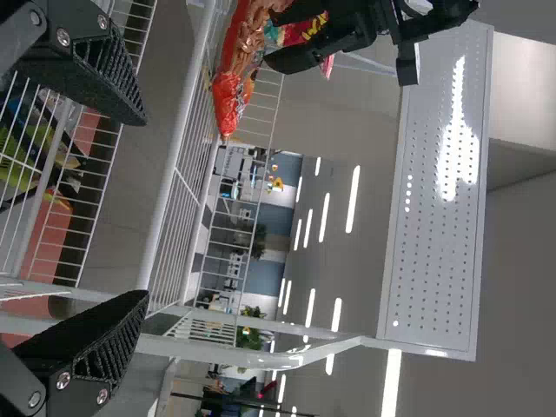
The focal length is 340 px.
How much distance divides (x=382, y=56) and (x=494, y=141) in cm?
76.2

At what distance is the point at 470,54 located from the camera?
723 mm

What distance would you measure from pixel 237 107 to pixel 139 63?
0.26m

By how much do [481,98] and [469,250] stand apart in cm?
32.2

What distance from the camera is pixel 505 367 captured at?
7.027ft

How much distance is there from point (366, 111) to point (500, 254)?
1.46 metres

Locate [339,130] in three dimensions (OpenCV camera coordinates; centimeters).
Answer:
(34.1, -45.3, 204.2)

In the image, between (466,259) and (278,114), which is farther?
(278,114)

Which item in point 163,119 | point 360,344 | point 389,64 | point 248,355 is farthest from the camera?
point 389,64

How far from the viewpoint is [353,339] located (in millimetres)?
550

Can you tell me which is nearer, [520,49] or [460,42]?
[460,42]

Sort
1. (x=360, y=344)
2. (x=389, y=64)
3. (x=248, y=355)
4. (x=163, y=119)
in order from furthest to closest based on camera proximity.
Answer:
(x=389, y=64)
(x=163, y=119)
(x=360, y=344)
(x=248, y=355)

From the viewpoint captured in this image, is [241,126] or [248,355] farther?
[241,126]

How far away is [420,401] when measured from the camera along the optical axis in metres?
2.92

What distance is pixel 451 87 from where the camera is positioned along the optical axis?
70.4cm

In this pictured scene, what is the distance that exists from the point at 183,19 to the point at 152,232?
2.549 ft

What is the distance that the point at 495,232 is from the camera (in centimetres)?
241.4

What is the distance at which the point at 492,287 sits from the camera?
236.8 centimetres

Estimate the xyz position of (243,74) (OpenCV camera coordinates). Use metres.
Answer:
(-0.054, -0.186, 0.479)

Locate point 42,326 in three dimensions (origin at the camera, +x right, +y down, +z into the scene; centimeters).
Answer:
(-22.0, 11.0, 31.1)

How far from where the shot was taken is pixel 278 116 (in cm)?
199.2

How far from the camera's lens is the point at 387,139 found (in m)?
2.04

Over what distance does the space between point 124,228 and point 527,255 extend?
234.3 cm
